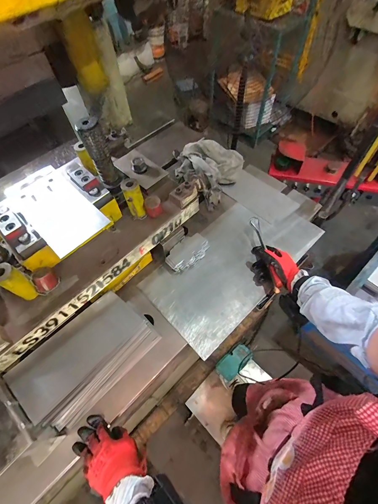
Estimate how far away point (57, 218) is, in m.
0.544
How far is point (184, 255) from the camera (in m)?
0.672
